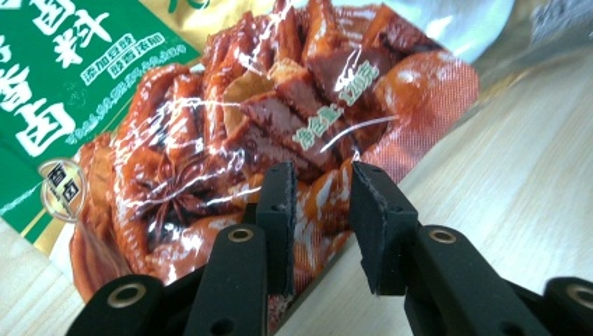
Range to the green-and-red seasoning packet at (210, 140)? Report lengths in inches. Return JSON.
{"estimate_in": 3.9}
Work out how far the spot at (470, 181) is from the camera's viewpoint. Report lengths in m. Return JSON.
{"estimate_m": 0.119}
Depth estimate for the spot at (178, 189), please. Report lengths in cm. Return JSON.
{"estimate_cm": 11.1}
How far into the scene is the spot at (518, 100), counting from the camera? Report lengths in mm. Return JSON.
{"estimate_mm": 130}
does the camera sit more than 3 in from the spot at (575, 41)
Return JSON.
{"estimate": true}
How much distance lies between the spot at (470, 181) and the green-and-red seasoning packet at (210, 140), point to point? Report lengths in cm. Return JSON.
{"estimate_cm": 10.0}
